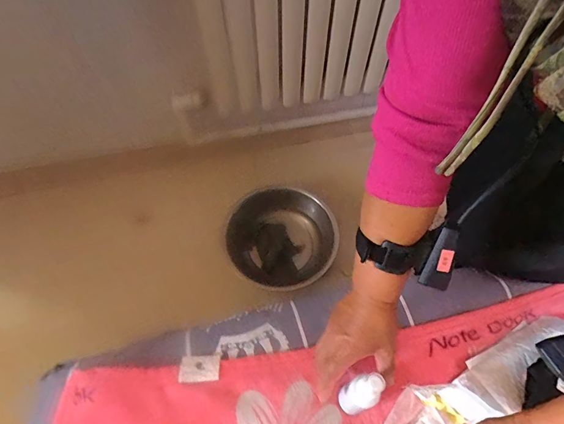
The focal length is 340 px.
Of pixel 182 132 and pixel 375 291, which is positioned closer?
pixel 375 291

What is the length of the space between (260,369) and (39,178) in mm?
954

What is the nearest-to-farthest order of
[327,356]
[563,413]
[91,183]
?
[563,413] → [327,356] → [91,183]

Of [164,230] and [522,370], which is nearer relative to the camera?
[522,370]

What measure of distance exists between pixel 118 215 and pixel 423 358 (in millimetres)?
1168

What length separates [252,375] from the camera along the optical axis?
17.41 inches

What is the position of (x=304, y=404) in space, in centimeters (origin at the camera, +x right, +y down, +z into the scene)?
(2.8, 24.2, 43.1)

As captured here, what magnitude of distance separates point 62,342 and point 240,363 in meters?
1.462

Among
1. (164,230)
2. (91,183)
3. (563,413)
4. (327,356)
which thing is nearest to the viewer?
(563,413)

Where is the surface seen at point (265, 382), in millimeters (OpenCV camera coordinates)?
(-21, 219, 441)

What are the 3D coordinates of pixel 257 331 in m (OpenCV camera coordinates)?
(-0.034, 0.166, 0.478)

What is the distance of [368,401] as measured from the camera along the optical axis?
0.372 m

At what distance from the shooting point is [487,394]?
1.430ft

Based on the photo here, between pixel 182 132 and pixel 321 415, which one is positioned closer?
pixel 321 415

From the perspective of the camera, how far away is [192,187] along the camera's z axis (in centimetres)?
122.1

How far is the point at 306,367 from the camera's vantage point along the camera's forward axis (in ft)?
1.474

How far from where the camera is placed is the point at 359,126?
1.331 m

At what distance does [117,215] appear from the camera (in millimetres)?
1280

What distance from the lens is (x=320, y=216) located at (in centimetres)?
102.2

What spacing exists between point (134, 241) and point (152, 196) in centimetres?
32.3

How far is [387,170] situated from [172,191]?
100.3 cm

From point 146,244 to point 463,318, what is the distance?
1266 millimetres

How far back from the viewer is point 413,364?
17.89 inches
